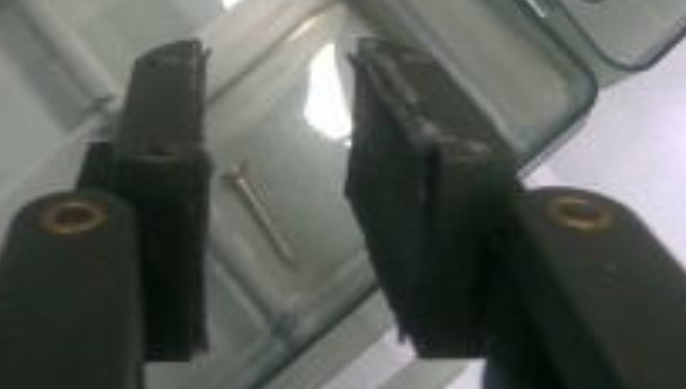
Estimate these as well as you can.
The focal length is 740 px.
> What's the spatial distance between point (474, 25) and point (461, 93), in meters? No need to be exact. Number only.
0.08
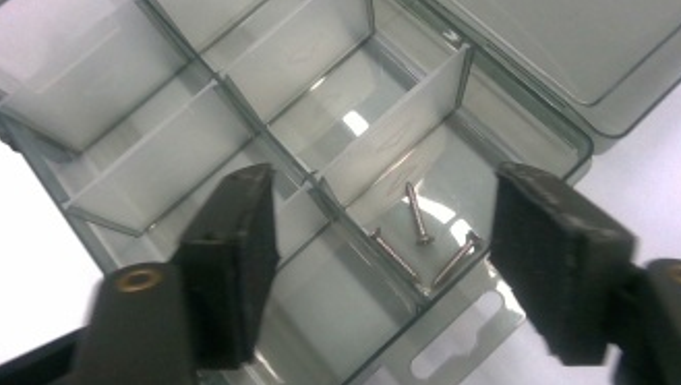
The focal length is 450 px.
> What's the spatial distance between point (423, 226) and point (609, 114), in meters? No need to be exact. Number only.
0.08
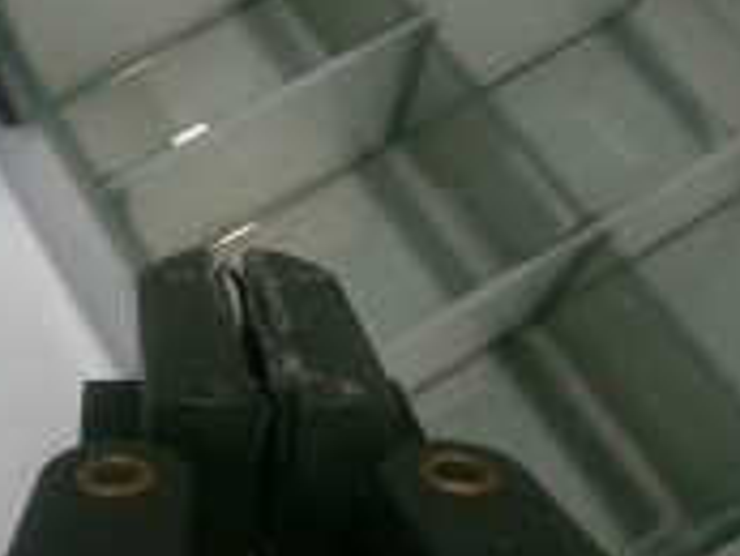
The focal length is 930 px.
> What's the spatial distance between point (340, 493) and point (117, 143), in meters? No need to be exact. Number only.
0.14
